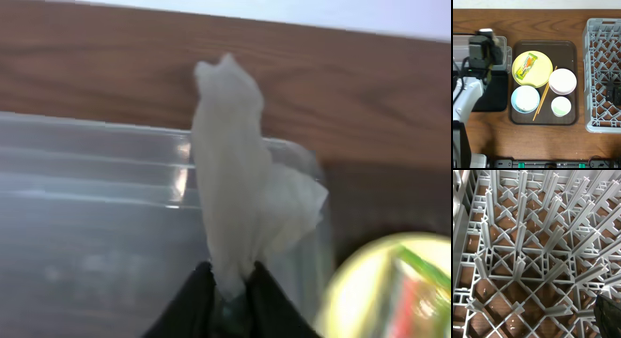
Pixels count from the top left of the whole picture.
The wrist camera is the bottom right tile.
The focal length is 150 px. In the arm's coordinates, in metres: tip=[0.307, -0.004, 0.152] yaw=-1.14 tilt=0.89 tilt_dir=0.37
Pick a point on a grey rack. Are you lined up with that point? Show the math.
Grey rack: at (522, 240)
Going straight down, the gripper lands at: (508, 320)
Error right in the picture ≈ 0.017 m
Error up in the picture ≈ 0.110 m
Picture right, in the arm's axes = (cos(yaw), sin(yaw)) = (cos(-1.14), sin(-1.14)) = (0.418, -0.909)
Picture up, in the arm's axes = (-sin(yaw), cos(yaw)) = (0.909, 0.418)
Move = error right × picture right + error up × picture up = 0.017 × (0.418, -0.909) + 0.110 × (0.909, 0.418) = (0.107, 0.031) m
Target = tip + move = (0.307, -0.004) + (0.107, 0.031) = (0.414, 0.027) m
Distance to move = √(0.107² + 0.031²) = 0.111 m
Lined up (within 0.02 m)? 0.111 ≥ 0.02, so no
